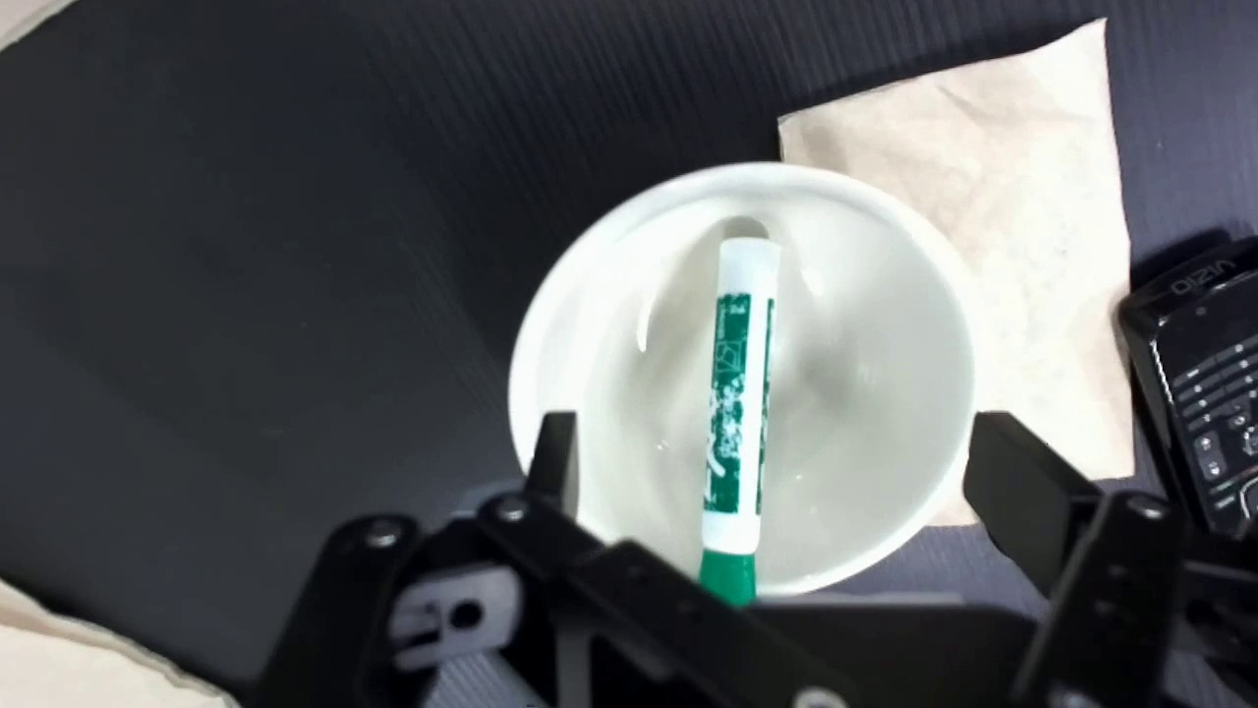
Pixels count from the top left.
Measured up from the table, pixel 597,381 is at 2.4 cm.
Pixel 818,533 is 4.3 cm above the table.
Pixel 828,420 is 1.5 cm above the table.
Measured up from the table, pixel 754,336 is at 4.3 cm.
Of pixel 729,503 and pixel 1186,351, pixel 729,503 is higher.
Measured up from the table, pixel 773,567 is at 4.8 cm.
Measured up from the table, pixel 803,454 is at 1.8 cm.
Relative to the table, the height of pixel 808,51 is 0.0 cm.
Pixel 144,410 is 0.0 cm above the table.
